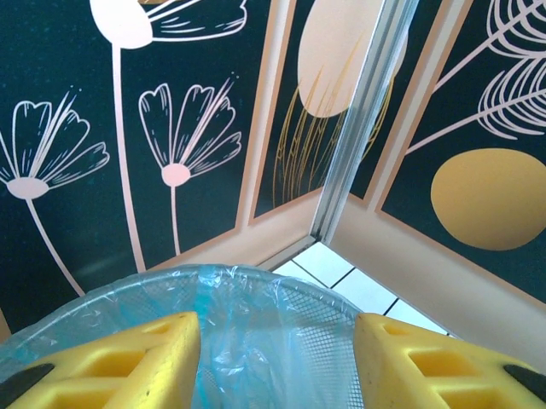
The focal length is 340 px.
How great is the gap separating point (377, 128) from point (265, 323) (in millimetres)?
494

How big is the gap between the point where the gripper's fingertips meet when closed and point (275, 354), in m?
0.184

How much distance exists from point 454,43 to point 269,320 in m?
0.508

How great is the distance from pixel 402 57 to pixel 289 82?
0.237 metres

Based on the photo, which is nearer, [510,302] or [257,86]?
[257,86]

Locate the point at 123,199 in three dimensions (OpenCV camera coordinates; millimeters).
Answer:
(-158, -7, 360)

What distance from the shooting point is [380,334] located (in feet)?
0.250

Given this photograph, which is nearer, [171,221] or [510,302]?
[171,221]

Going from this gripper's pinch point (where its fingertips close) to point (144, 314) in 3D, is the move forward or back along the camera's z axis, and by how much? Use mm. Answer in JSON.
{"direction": "forward", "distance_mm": 123}

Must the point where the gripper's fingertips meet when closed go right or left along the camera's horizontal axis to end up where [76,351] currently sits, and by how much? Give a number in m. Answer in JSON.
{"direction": "left", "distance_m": 0.042}

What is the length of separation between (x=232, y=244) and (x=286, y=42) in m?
0.318

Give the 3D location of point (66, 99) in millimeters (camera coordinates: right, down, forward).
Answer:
(-165, -86, 269)

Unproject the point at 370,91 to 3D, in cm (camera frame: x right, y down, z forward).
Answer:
(17.8, -20.6, 60.2)

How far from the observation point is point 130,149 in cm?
33.6

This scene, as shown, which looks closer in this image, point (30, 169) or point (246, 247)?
point (30, 169)

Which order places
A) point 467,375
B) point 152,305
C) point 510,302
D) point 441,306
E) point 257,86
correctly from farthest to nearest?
1. point 441,306
2. point 510,302
3. point 257,86
4. point 152,305
5. point 467,375

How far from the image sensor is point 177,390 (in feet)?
0.245

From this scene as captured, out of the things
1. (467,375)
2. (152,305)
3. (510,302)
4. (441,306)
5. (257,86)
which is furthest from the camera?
(441,306)

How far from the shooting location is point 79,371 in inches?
2.48

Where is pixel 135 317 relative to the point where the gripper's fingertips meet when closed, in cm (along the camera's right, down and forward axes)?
(-8.8, 3.7, 12.0)

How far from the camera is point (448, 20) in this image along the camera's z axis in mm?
506

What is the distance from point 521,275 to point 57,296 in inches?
26.40

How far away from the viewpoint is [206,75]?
35.5cm

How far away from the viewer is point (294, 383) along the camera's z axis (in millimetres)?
262

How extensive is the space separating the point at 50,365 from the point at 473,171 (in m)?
0.622

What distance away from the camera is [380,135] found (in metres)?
0.638

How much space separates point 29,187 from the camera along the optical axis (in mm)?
282
